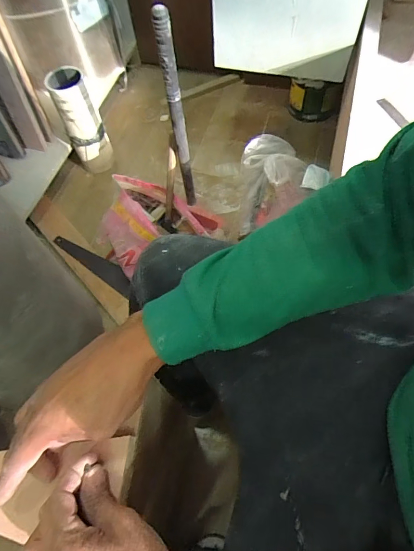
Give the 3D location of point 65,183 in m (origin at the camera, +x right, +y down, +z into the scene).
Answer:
(-0.481, -0.311, 1.200)

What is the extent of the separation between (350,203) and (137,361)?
0.219 metres

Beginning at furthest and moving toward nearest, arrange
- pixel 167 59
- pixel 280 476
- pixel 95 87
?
pixel 95 87 > pixel 167 59 > pixel 280 476

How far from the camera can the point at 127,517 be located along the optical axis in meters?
0.299

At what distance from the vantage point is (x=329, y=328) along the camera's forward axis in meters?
0.382

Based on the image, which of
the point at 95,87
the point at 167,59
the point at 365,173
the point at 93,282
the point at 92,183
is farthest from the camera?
the point at 95,87

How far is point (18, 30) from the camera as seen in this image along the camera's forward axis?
1.144 meters

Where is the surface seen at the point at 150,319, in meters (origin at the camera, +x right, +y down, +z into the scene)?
(-0.049, 0.038, 0.306)

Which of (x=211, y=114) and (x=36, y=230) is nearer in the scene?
(x=36, y=230)

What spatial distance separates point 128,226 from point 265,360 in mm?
606

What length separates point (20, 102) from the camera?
105.1 cm

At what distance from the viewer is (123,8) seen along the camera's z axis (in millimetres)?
1278

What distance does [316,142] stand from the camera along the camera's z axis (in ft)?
4.281

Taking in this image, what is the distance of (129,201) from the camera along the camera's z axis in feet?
2.965

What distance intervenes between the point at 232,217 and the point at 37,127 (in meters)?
0.686

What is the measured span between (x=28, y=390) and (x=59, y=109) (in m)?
0.783

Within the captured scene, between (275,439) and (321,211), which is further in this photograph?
(275,439)

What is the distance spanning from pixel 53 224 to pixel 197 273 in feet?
3.210

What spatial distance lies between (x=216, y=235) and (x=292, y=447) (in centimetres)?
74.9

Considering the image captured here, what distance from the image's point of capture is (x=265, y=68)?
966 millimetres

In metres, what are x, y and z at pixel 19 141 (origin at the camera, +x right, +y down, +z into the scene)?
(-0.601, -0.430, 1.135)

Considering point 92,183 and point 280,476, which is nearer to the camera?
point 280,476

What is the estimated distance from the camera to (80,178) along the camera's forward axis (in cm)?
122.6
